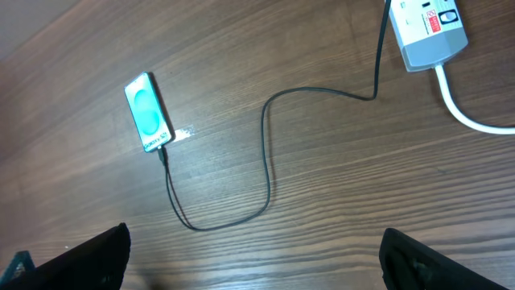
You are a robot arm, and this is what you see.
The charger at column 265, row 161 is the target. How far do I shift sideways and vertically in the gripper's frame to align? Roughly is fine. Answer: 0.01 metres right / 0.12 metres down.
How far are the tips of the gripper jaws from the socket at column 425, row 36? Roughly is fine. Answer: 0.34 metres.
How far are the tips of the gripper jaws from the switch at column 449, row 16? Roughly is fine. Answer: 0.37 metres.
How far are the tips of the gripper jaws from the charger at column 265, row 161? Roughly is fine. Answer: 0.32 metres.
